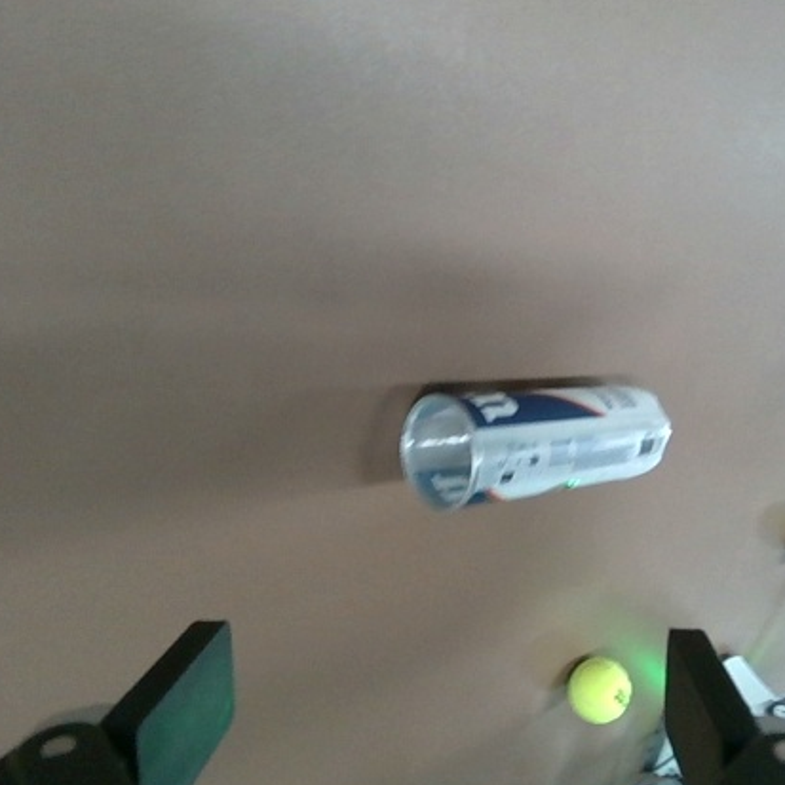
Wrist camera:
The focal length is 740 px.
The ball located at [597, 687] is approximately 2.8 inches in width.
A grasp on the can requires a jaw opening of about 2.9 inches.
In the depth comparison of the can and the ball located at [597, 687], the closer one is the can.
